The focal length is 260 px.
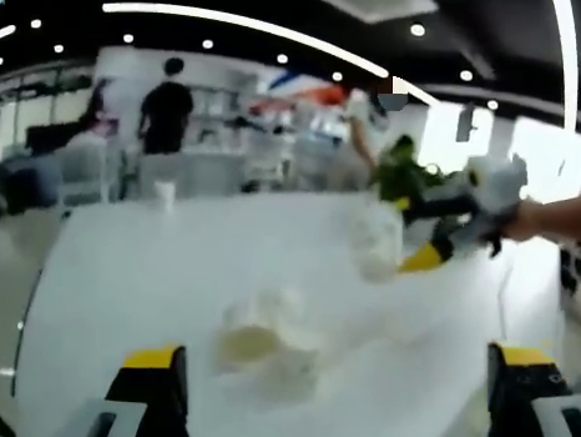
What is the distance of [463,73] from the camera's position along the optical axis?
117.90 inches

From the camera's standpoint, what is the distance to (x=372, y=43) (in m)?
3.620

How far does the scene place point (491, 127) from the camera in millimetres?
4086

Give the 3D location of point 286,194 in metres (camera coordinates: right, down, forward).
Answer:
(-0.021, -0.113, 1.236)

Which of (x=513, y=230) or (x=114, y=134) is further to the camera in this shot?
(x=114, y=134)

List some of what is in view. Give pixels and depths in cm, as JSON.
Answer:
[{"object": "potted plant", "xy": [400, 165], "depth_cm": 76.6}, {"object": "held cup", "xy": [378, 240], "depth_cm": 31.2}, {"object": "small cup", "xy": [163, 194], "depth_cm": 81.1}]

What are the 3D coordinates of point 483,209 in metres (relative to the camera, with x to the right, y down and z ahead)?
(0.230, -0.015, 0.260)

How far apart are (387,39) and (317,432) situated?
4616mm

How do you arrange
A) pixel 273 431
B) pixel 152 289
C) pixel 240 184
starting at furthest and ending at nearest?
pixel 240 184
pixel 152 289
pixel 273 431

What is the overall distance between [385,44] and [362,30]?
55.2 cm

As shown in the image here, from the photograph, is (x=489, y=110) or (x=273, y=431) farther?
(x=489, y=110)

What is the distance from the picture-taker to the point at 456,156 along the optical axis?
487.1 cm

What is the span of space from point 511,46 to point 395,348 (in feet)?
12.664

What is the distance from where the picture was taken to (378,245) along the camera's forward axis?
308 mm

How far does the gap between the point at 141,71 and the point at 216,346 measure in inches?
197.90

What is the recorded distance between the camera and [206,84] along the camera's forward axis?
14.380 feet

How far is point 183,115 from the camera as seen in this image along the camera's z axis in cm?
220.3

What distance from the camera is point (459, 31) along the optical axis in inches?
89.06
